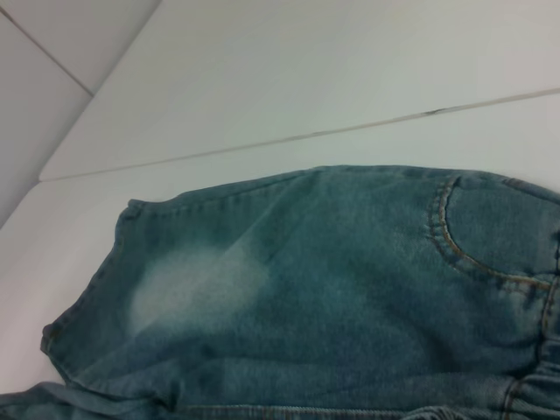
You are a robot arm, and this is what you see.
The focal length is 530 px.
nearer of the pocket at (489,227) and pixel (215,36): the pocket at (489,227)
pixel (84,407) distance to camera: 40.1 cm
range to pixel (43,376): 51.1 cm
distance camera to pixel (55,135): 92.2 cm
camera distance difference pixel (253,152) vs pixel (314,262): 16.1 cm
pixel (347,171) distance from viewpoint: 38.6 cm
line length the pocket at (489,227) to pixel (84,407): 31.5 cm
